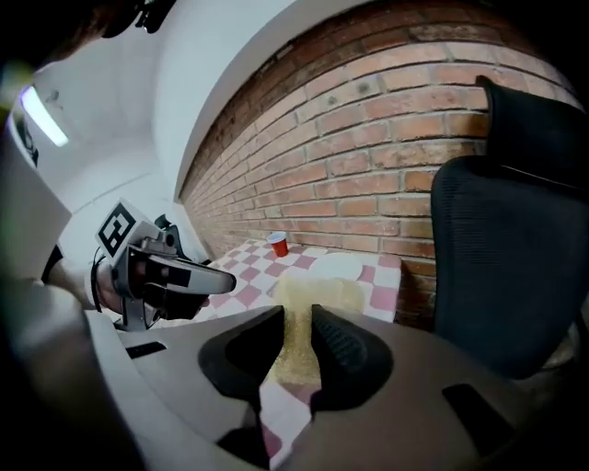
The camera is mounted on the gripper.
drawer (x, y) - not found
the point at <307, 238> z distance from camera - 22.4 inches
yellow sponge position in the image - <301, 316>
